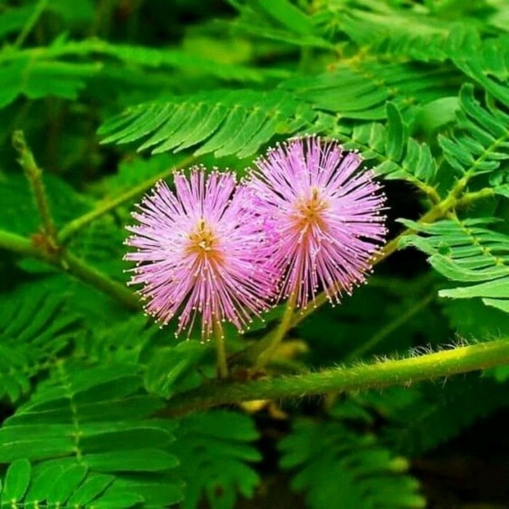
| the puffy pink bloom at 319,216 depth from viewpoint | 19.2 centimeters. |
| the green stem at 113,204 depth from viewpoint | 24.5 centimeters. |
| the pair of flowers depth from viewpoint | 19.1 centimeters. |
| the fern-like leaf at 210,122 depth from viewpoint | 22.3 centimeters. |
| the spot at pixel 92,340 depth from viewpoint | 24.1 centimeters. |
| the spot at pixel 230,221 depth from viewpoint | 19.2 centimeters. |
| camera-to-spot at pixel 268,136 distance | 22.0 centimeters. |
